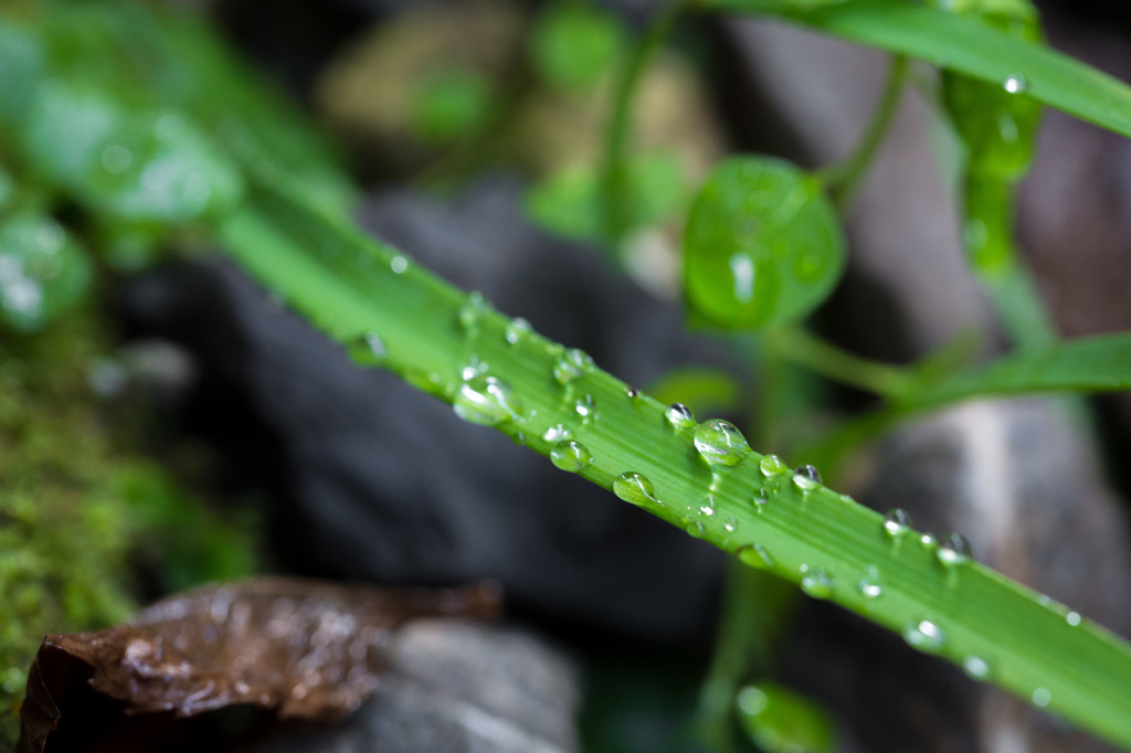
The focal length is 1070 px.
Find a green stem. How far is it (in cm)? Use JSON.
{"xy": [868, 140], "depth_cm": 8.4}
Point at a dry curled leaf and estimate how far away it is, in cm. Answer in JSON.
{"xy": [224, 658], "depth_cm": 7.8}
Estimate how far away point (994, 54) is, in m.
0.071
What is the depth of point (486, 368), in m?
0.072
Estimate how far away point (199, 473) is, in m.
0.109
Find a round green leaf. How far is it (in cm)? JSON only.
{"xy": [760, 245], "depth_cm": 7.6}
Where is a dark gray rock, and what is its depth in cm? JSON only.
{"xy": [415, 448], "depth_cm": 10.8}
